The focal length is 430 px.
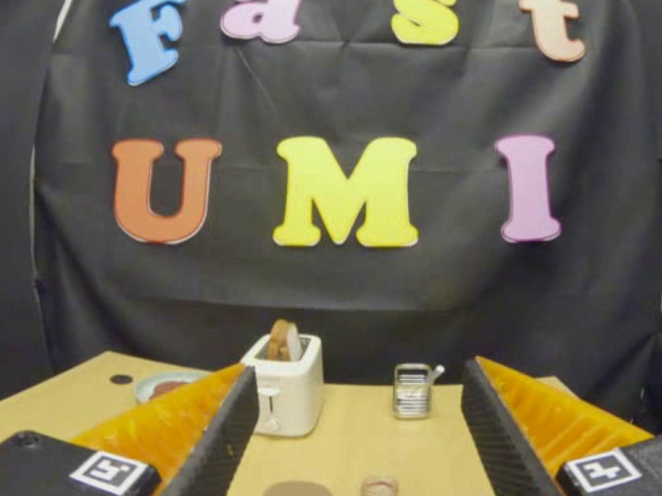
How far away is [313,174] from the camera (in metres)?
1.00

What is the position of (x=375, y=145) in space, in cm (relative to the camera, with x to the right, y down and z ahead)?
(10.4, -27.4, 97.9)

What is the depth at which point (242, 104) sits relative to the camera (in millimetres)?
1025

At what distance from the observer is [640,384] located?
3.022 ft

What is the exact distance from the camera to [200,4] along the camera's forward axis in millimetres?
1051

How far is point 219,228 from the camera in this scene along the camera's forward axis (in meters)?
1.02

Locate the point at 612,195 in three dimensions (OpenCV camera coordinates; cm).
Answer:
(70.3, -13.2, 90.8)

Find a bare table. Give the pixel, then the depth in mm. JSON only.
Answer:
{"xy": [346, 440], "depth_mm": 629}

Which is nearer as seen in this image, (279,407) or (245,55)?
(279,407)

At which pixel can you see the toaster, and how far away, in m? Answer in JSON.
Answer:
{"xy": [287, 386], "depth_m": 0.650}

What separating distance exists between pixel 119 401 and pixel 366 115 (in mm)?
912

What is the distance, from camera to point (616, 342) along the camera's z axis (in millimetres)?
913

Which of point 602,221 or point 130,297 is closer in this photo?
point 602,221

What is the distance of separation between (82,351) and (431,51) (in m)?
1.34

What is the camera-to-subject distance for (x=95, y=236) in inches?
41.73

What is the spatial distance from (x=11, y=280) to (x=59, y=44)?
34.32 inches

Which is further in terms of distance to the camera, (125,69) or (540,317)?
(125,69)

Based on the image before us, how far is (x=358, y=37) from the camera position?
3.238 ft

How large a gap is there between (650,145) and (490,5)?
62.5cm
